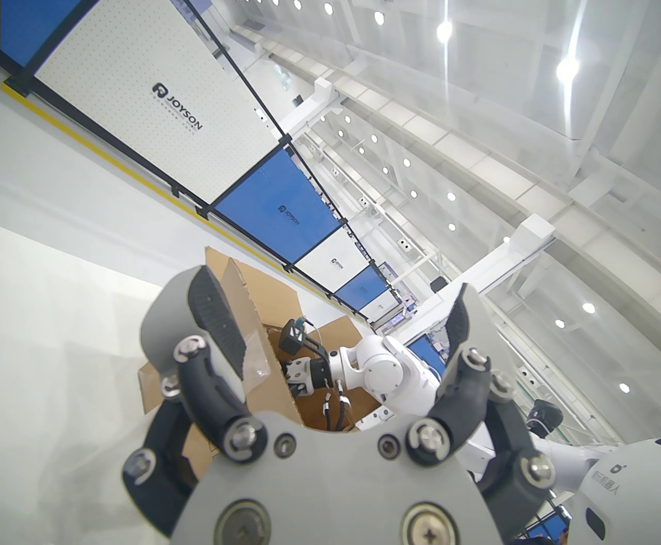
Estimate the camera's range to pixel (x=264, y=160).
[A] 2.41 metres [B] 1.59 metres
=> [A] 2.41 metres
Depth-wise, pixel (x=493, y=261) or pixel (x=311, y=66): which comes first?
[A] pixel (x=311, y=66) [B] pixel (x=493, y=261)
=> [B] pixel (x=493, y=261)
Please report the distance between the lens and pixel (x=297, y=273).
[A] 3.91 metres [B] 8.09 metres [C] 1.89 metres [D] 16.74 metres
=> [A] 3.91 metres
